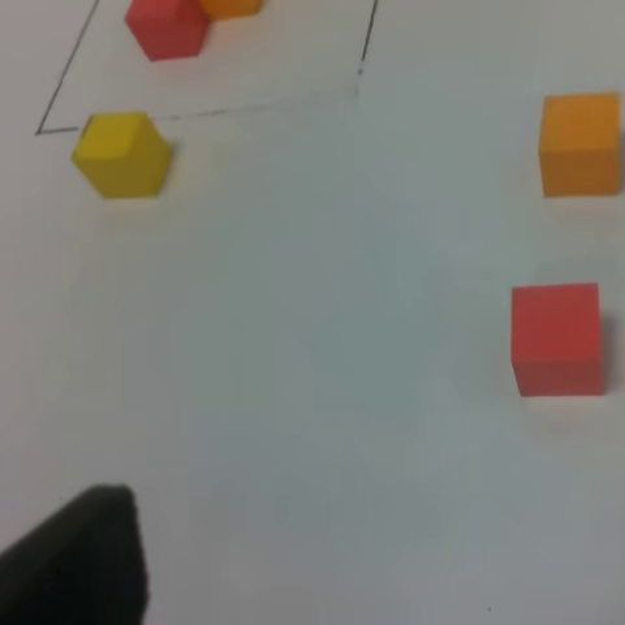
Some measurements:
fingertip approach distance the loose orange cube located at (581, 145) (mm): 313
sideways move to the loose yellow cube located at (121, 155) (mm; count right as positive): -161
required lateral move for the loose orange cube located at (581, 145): right
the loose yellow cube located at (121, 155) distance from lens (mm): 492
